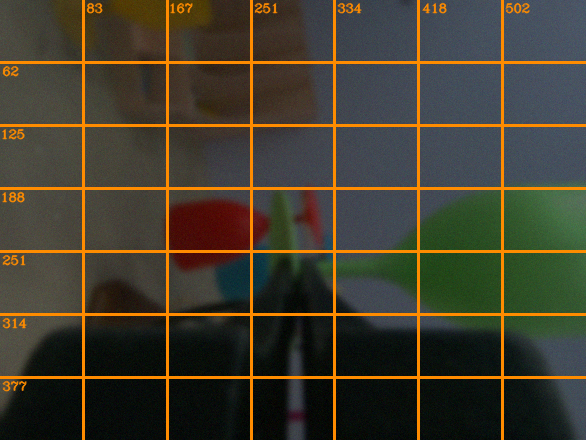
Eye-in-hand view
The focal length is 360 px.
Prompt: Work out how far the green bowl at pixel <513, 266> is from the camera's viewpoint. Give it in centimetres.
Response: 14.9

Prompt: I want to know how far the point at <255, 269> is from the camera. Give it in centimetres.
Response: 51.1

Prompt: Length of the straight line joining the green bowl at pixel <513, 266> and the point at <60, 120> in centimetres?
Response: 46.2

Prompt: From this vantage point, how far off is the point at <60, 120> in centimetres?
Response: 40.4

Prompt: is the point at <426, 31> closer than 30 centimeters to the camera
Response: no

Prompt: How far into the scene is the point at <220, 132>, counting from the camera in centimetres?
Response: 76.3

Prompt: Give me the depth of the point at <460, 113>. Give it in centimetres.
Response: 77.5

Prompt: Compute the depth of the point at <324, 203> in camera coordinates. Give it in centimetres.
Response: 82.4

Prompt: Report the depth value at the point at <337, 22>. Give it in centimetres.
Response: 78.3

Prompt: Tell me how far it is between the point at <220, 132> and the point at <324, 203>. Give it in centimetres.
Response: 27.6

